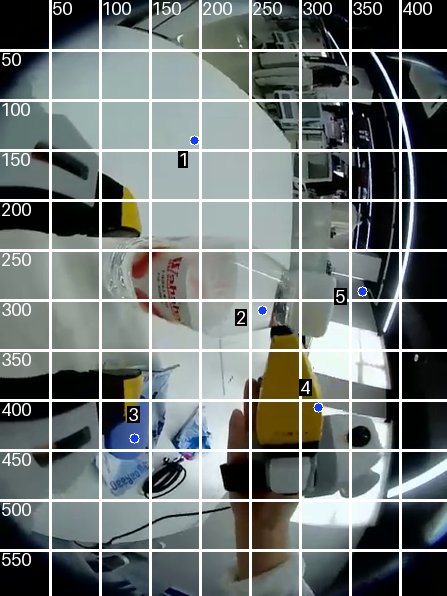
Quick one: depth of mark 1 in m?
0.196 meters
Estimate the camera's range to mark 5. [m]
5.354 meters
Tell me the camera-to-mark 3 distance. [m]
0.194 meters
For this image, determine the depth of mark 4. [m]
0.072 meters
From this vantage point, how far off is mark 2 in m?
0.091 meters
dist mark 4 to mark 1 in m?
0.307 meters
